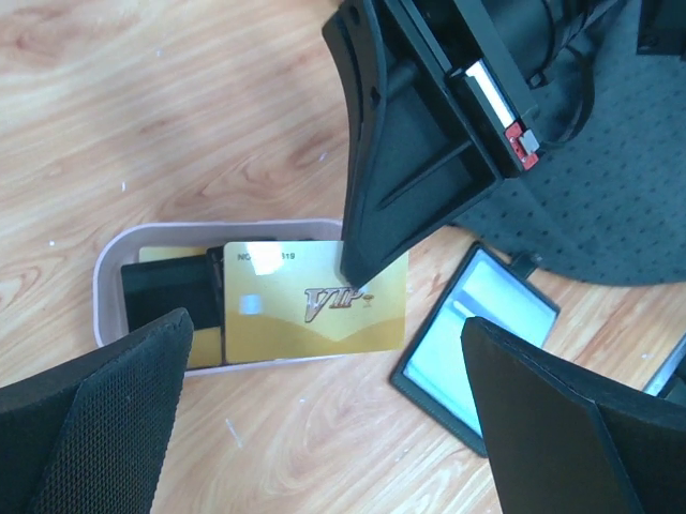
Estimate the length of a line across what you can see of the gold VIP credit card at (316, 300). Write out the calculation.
Physical size: about 8.4 cm
Endpoints: (225, 302), (405, 299)
Apparent size = sqrt((405 - 225)^2 + (302 - 299)^2) = 180 px
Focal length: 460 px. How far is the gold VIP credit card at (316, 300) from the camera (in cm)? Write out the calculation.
Depth = focal length * physical size / apparent size = 460 * 8.4 / 180 = 21.5 cm
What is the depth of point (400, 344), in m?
0.225
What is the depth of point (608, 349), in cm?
44.0
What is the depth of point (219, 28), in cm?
41.4
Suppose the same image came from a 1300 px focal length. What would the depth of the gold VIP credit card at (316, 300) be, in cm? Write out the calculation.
Depth = focal length * physical size / apparent size = 1300 * 8.4 / 180 = 60.7 cm
